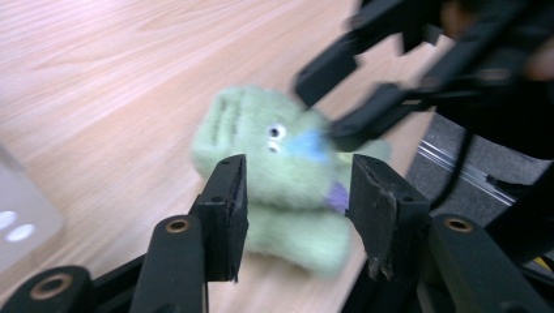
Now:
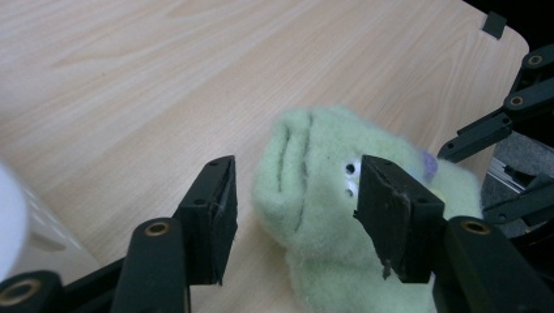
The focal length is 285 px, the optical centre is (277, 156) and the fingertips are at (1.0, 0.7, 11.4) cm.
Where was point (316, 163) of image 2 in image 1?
[244, 124]
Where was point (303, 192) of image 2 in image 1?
[230, 144]
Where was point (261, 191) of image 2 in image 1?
[197, 144]
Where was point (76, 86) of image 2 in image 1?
[54, 84]
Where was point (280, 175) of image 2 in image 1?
[215, 136]
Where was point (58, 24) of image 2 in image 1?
[42, 36]
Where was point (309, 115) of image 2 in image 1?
[241, 90]
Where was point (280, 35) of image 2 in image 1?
[236, 44]
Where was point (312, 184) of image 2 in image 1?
[240, 140]
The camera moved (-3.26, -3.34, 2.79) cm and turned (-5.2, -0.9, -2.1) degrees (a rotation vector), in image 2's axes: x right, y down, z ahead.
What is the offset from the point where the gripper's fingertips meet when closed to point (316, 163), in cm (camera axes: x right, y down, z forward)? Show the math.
In image 1: (244, 124)
Lens distortion: small
Corrected for the turn = (244, 124) rotated by (5.2, 0.9, 2.1) degrees = (250, 96)
Disparity in y = 96 - 163 = -67 px
Pixels from centre = 96 - 156 = -60 px
Depth = (focal length × move down - pixels from centre × move ahead) / disparity = (285 × (-3.34) - (-60) × 2.79) / (-67) = (-951.9 - (-167.4)) / (-67) = -784.5 / (-67) = 11.7 cm
Right of the camera = (x - centre x) × depth / focal length = (316 - 277) × 11.7 / 285 = 1.6 cm
Down from the camera = (y - centre y) × depth / focal length = (163 - 156) × 11.7 / 285 = 0.3 cm
Offset = (right, down, depth) - fingertips = (1.6, 0.3, 11.7) - (1.0, 0.7, 11.4) = (0.6, -0.4, 0.3) cm
Between the fingers? yes
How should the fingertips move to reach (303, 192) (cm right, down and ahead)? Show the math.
In image 1: (230, 144)
Lens distortion: small
Corrected for the turn = (230, 144) rotated by (5.2, 0.9, 2.1) degrees = (235, 116)
Disparity in y = 116 - 192 = -76 px
Pixels from centre = 116 - 156 = -40 px
Depth = (focal length × move down - pixels from centre × move ahead) / disparity = (285 × (-3.34) - (-40) × 2.79) / (-76) = (-951.9 - (-111.6)) / (-76) = -840.3 / (-76) = 11.1 cm
Right of the camera = (x - centre x) × depth / focal length = (303 - 277) × 11.1 / 285 = 1.0 cm
Down from the camera = (y - centre y) × depth / focal length = (192 - 156) × 11.1 / 285 = 1.4 cm
Offset = (right, down, depth) - fingertips = (1.0, 1.4, 11.1) - (1.0, 0.7, 11.4) = (0.0, 0.7, -0.3) cm
Between the fingers? yes
